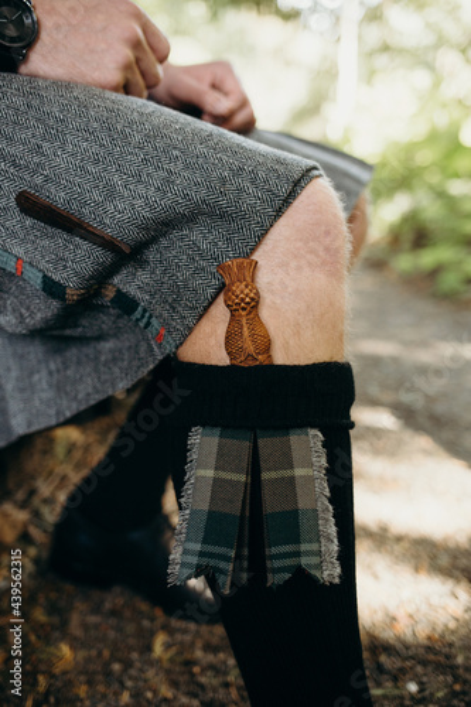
Measured point to point, the dark shoe near (128, 564) and the ribbed sock cuff near (263, 396) are 0.441 metres apart.
The distance of the surface at (245, 290) from the surface at (24, 348) is about 0.293 metres.
The camera is separated from the dark shoe by 0.738 metres.
Looking through the camera, the surface at (245, 290) is about 0.398 metres away.
Straight-line distance, the surface at (143, 181) to the surface at (88, 267): 0.068 metres.
